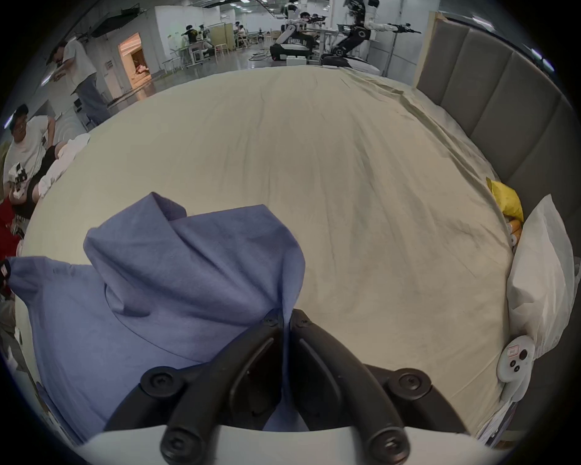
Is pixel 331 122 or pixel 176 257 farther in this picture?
pixel 331 122

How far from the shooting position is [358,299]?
110mm

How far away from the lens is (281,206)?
0.457ft

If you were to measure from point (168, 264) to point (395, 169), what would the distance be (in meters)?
0.236

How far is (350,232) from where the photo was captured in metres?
0.131

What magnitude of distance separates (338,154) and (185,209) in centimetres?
16.1

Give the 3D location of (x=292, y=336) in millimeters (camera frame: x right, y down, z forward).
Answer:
(1, 53, 79)

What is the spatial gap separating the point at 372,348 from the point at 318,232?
0.308 feet

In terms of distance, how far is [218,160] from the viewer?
0.536 ft

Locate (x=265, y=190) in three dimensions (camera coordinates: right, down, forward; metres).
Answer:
(-0.021, -0.036, 0.146)

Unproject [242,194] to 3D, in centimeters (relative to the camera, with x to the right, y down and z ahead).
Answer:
(-4.1, -3.2, 14.4)

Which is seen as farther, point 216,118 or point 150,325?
point 216,118

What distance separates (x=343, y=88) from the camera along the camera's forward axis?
0.273 m

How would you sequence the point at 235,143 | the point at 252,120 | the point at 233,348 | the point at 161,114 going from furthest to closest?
the point at 161,114 → the point at 252,120 → the point at 235,143 → the point at 233,348

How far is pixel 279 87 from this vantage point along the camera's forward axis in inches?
10.26

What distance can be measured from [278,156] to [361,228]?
10.5 centimetres

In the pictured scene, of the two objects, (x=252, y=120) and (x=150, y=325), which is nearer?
(x=150, y=325)

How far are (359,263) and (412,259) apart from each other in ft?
0.164

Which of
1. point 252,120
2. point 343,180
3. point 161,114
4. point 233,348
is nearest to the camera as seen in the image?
point 233,348

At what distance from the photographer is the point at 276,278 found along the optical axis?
11.1 centimetres

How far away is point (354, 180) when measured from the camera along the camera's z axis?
154mm

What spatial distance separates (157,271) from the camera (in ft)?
0.349

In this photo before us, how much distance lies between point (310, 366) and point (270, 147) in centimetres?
18.9
